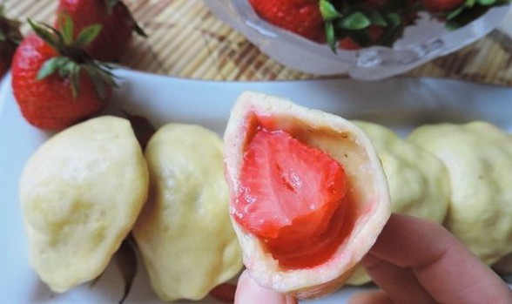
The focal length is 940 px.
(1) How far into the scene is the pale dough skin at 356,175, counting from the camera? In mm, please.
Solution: Looks like 248 mm.
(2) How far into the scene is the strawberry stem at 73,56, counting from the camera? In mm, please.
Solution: Looks like 339 mm.
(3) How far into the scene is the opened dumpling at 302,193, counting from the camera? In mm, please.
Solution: Looks like 243 mm.
